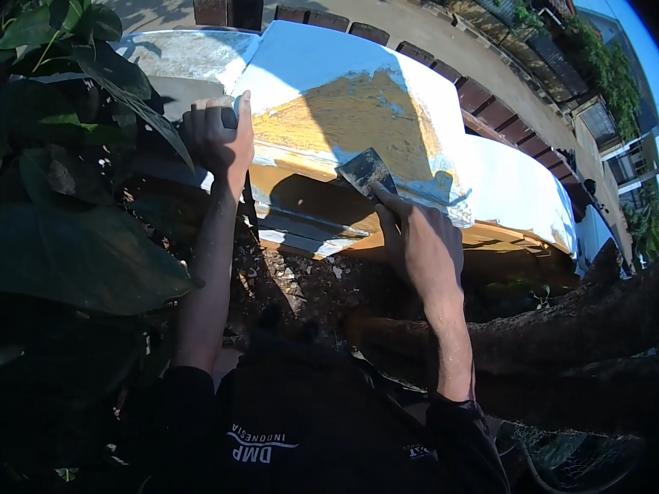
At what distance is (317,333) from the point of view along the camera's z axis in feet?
4.619

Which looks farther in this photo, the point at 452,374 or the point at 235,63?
the point at 235,63

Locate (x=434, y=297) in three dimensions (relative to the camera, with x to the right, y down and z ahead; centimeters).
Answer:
(10.9, 5.2, 24.3)

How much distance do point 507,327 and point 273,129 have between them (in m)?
0.446

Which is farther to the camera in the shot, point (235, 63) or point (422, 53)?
point (422, 53)

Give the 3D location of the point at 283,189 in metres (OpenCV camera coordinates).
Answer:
(-0.109, -0.137, 0.591)

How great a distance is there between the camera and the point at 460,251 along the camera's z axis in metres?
0.268

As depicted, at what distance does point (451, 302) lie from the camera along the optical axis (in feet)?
0.800

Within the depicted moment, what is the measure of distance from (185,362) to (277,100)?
381mm

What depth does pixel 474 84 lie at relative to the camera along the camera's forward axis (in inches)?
21.22

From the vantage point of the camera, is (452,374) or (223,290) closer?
(452,374)

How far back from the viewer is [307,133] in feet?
1.108

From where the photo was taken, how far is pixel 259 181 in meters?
0.575

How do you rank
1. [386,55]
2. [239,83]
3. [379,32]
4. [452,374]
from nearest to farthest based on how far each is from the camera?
[452,374] < [386,55] < [239,83] < [379,32]

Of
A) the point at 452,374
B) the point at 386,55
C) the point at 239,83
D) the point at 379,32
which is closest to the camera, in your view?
the point at 452,374

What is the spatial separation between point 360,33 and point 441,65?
248 millimetres

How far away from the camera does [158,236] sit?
0.268 metres

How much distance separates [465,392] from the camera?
0.910ft

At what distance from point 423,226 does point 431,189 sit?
0.167 meters

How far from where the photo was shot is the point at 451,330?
0.251 m

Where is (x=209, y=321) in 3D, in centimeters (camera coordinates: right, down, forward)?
(-15.6, 10.0, 29.7)

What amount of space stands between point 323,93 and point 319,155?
0.309ft

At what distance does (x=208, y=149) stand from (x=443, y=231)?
0.303 meters
